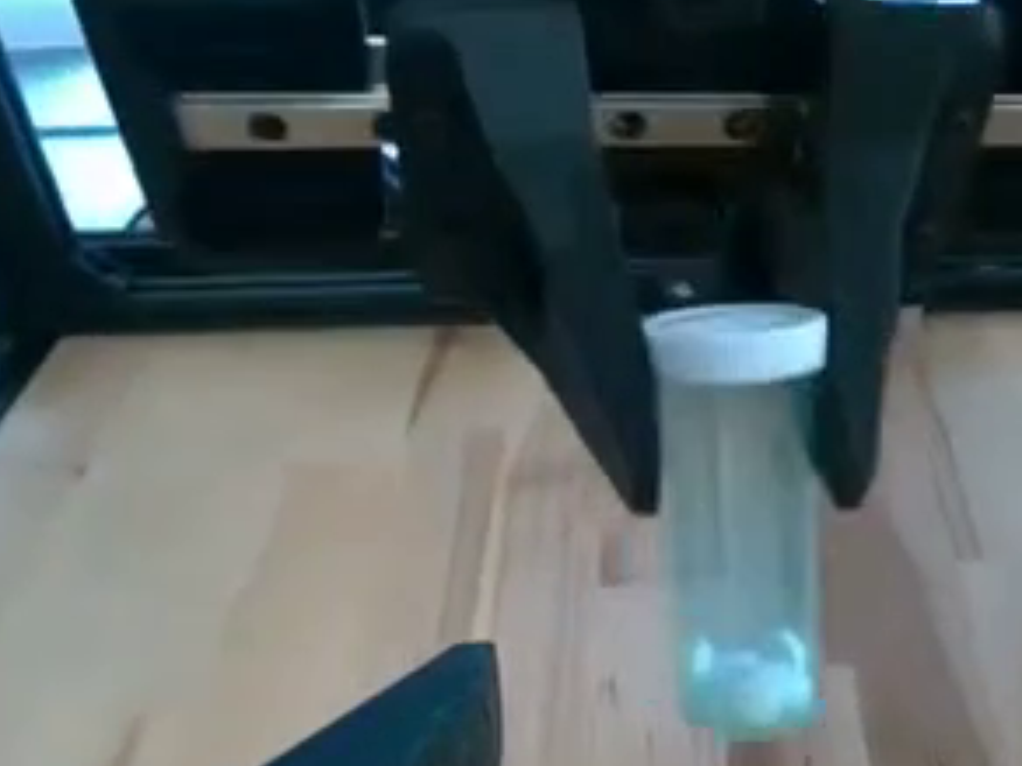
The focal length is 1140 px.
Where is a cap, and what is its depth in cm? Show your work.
Position in the image: (740, 348)
Edge pixels: (649, 344), (824, 344)
Span in the image = 824 - 649 = 175 px
Physical span ≈ 2.5 cm
Depth = focal length * physical span / span in the image = 1140 * 2.5 / 175 = 16.3 cm
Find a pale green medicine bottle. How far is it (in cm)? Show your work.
Position in the image: (743, 561)
Edge pixels: (668, 527), (818, 516)
Span in the image = sqrt((818 - 668)^2 + (527 - 516)^2) = 150 px
Physical span ≈ 2.3 cm
Depth = focal length * physical span / span in the image = 1140 * 2.3 / 150 = 17.5 cm
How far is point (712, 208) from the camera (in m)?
0.201
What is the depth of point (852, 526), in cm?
43.9
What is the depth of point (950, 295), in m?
0.551
